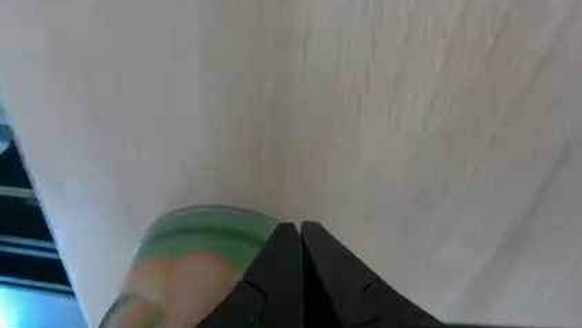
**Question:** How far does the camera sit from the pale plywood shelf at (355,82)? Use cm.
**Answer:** 10.0 centimetres

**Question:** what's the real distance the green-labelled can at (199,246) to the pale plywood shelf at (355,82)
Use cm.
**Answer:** 5.8 centimetres

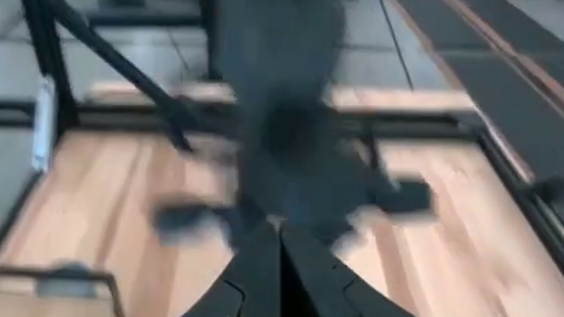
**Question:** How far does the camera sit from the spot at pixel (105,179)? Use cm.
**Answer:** 66.7 centimetres

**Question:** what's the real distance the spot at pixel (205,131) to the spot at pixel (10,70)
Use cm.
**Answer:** 243.8 centimetres

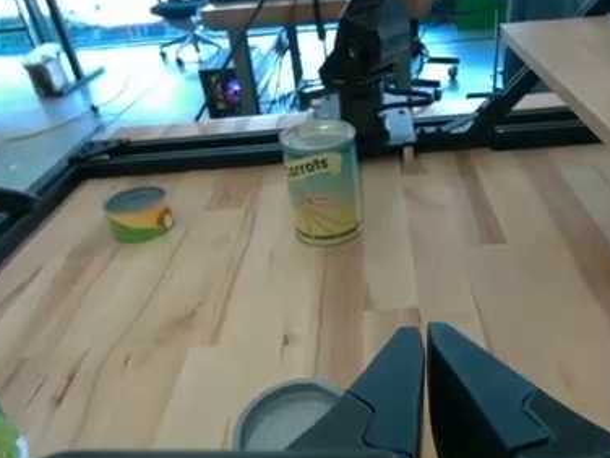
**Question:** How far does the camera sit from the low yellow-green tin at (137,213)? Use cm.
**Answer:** 54.3 centimetres

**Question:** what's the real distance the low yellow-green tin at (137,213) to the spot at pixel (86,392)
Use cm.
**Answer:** 20.8 centimetres

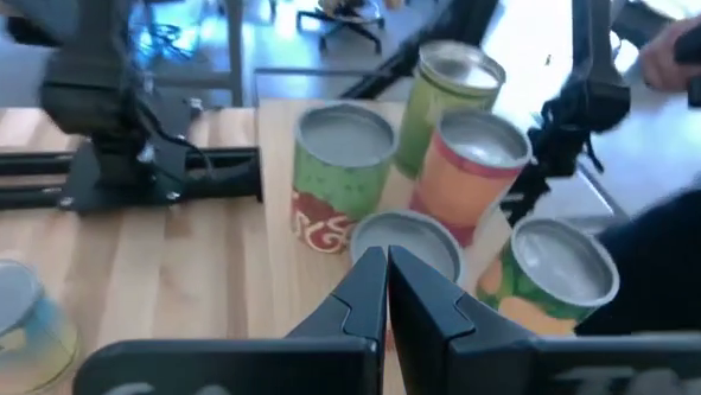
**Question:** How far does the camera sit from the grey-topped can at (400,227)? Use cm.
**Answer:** 21.7 centimetres

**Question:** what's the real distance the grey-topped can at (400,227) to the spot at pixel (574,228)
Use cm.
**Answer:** 11.3 centimetres

